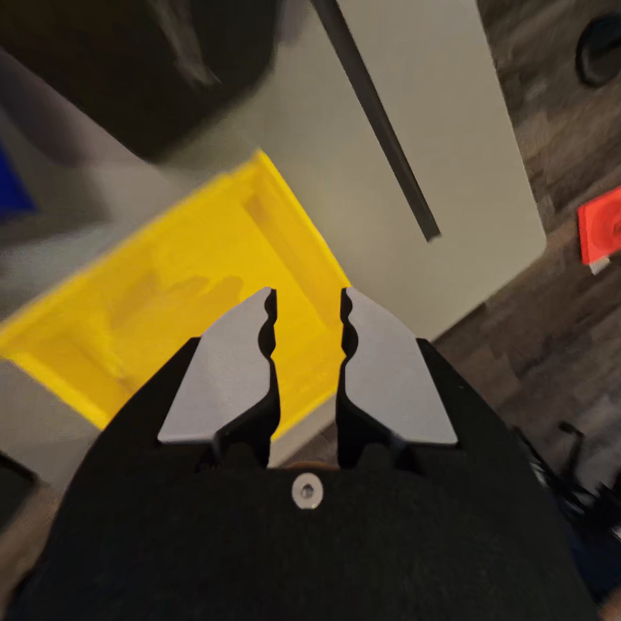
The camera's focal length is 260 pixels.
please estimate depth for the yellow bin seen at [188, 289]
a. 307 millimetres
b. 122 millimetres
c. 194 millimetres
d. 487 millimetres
a
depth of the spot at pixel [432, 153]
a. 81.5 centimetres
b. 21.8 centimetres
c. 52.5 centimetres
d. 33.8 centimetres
d
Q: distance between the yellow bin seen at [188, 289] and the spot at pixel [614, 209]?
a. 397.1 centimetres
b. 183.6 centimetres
b
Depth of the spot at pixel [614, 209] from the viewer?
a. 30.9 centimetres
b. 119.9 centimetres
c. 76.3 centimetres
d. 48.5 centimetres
b
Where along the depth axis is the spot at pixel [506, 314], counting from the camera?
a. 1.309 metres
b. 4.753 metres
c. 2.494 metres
a
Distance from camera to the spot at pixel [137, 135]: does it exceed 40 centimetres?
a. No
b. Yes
a
